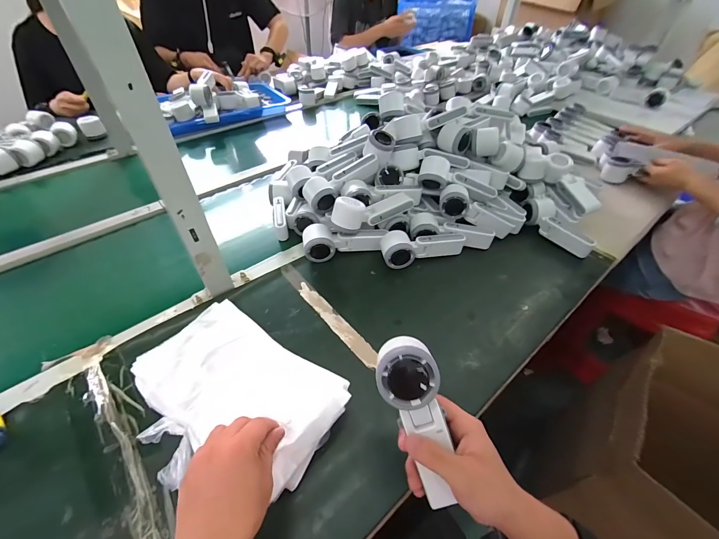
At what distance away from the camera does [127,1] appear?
196.7cm

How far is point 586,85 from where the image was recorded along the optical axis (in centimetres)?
128.7

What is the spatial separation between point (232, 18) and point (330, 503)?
179.9 cm

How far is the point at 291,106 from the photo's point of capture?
1182mm

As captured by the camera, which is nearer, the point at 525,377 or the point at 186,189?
the point at 186,189

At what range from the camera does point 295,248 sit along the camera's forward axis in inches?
26.52

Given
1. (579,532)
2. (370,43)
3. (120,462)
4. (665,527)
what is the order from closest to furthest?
(579,532) < (120,462) < (665,527) < (370,43)

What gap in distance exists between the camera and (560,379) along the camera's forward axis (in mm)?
1123

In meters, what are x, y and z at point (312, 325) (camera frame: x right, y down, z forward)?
(-0.077, 0.091, 0.526)

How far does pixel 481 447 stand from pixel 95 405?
489 millimetres

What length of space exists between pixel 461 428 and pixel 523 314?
31.5 centimetres

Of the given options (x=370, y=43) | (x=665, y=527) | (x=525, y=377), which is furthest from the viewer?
(x=370, y=43)

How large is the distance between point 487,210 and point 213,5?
1477mm

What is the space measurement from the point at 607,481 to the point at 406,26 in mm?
1877

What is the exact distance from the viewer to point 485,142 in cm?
72.7

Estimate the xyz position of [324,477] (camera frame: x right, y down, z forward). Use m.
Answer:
(-0.041, 0.246, 0.382)

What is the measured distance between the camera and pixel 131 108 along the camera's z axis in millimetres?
338

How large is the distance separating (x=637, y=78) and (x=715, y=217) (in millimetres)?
801

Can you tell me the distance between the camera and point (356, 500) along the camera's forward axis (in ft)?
1.196

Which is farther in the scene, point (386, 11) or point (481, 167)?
point (386, 11)

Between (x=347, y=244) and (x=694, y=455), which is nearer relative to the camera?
(x=347, y=244)

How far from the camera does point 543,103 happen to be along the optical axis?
1.212 metres

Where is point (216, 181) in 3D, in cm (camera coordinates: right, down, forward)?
(-52.1, -32.2, 118.0)
